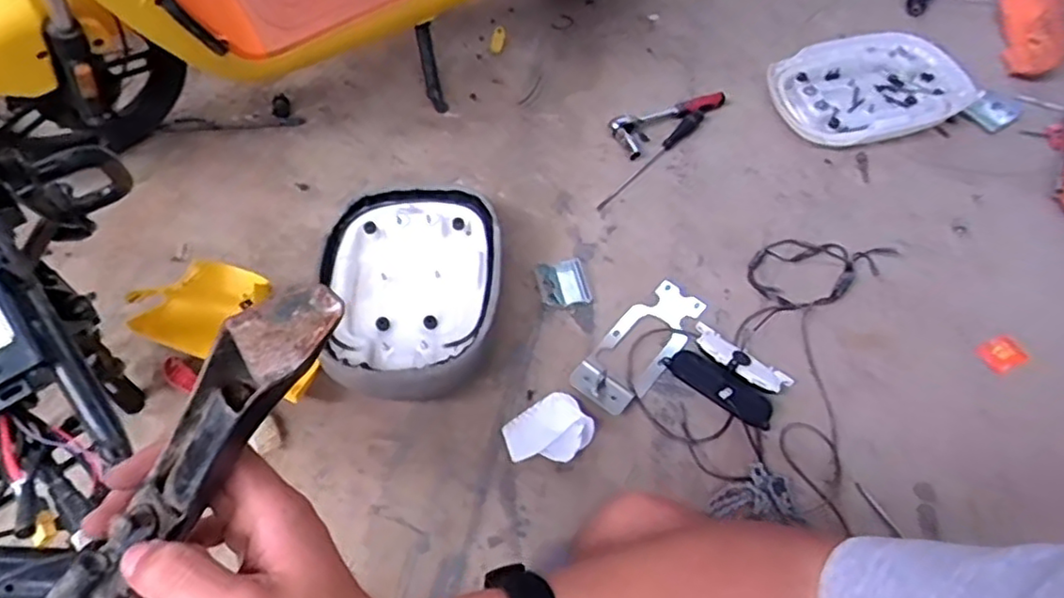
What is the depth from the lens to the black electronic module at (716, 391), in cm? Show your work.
Edges: (667, 359), (769, 427)
True size across the line of sight ≈ 17.8 cm
Size in the image = √((769 - 667)² + (427 - 359)²) = 123 px
Focal length ≈ 650 px
Depth = focal length × true size / size in the image = 650 × 17.8 / 123 = 94.1 cm
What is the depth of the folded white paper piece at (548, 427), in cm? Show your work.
Edges: (501, 429), (595, 429)
True size across the line of sight ≈ 13.4 cm
Size in the image = 595 - 501 = 94 px
Depth = focal length × true size / size in the image = 650 × 13.4 / 94 = 92.7 cm
